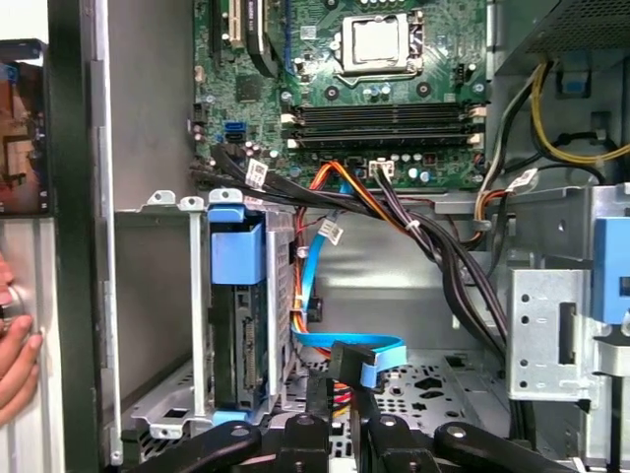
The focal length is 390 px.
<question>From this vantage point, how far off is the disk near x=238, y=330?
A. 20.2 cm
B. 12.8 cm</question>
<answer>A.</answer>
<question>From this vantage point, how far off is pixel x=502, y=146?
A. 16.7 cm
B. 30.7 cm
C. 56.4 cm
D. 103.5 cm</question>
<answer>B.</answer>
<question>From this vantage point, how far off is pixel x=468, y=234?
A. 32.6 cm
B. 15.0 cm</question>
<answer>A.</answer>
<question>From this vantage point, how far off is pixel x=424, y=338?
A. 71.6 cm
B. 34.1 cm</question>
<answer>B.</answer>
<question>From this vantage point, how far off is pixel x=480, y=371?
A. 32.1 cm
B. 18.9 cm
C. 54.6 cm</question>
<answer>A.</answer>
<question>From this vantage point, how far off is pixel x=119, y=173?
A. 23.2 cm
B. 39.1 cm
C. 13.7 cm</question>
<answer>A.</answer>
